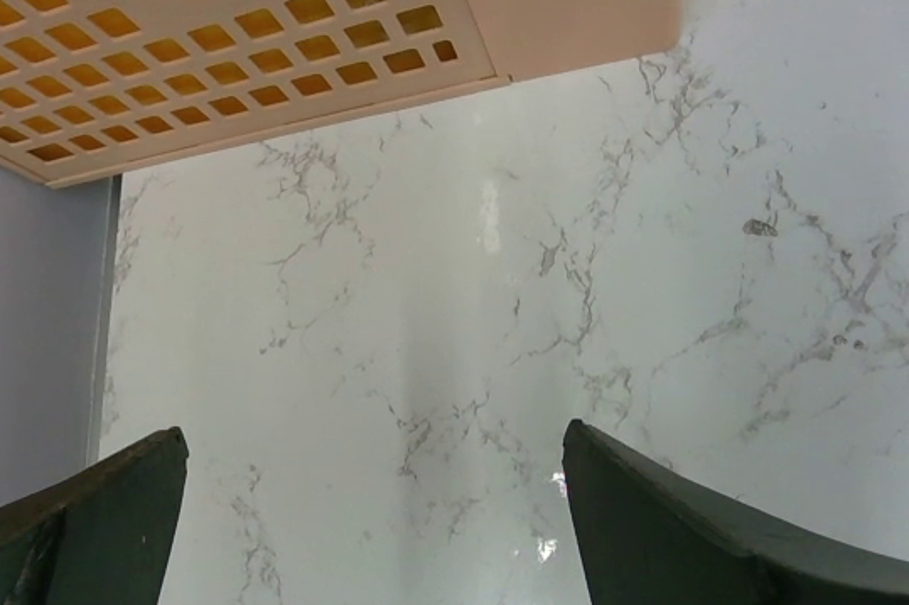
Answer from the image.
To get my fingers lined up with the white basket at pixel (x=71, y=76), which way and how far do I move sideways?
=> 12.4 cm to the left
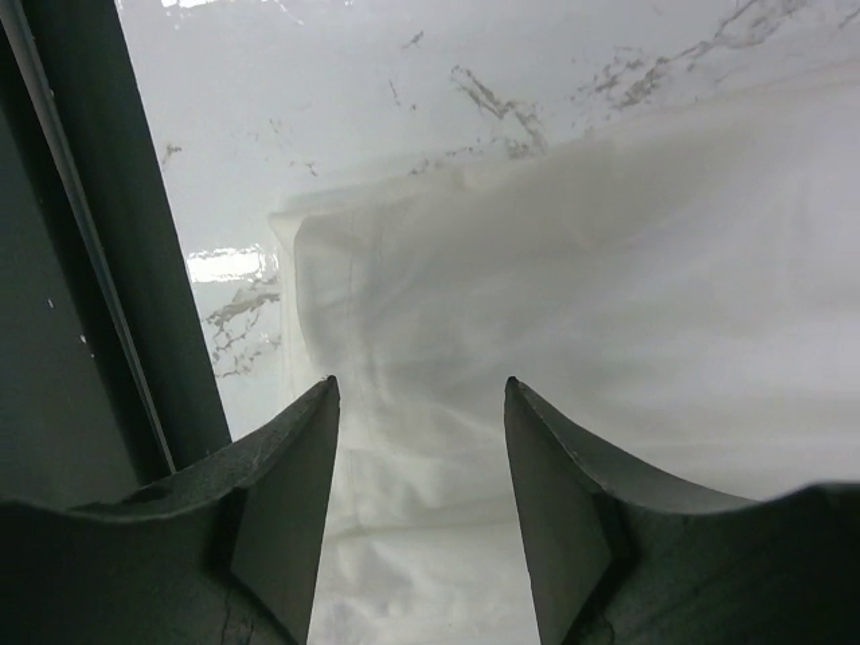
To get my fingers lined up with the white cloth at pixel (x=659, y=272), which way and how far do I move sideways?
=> 7.4 cm to the right
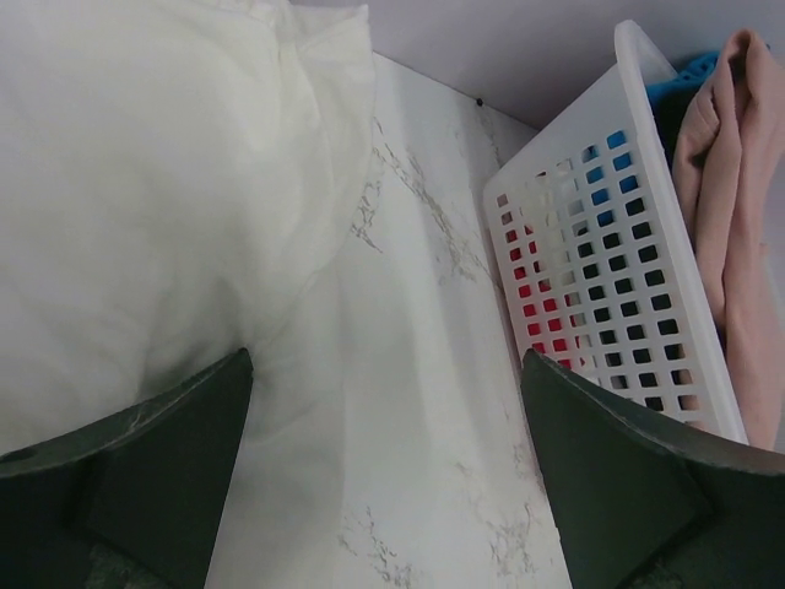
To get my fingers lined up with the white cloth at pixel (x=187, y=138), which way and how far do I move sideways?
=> 6.8 cm to the left
